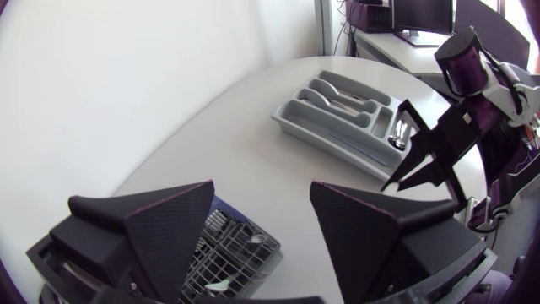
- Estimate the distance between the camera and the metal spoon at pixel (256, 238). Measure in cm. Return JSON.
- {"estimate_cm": 23.4}
